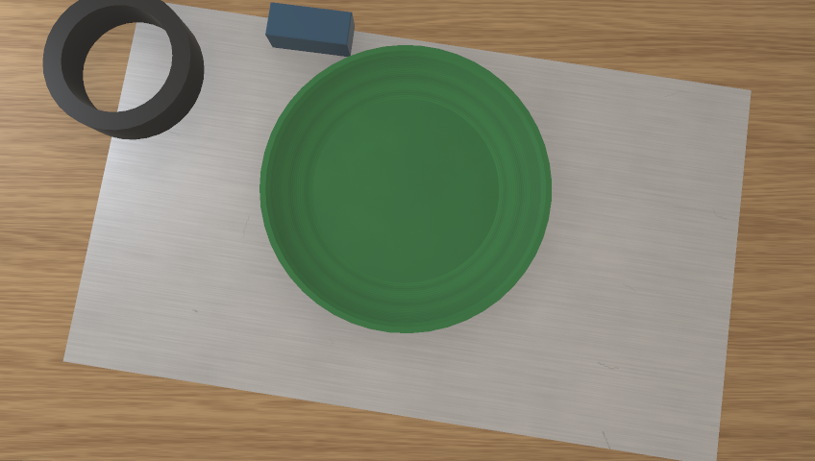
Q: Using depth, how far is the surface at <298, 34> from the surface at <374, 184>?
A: 11.6 cm
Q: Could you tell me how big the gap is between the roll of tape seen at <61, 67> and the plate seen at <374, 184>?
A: 6.7 cm
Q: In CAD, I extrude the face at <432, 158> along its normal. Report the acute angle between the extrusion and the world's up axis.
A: 0°
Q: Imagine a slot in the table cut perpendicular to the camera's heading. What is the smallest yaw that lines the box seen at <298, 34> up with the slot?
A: 7°
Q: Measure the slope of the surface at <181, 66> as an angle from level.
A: 0°
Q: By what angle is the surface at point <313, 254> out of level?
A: 23°
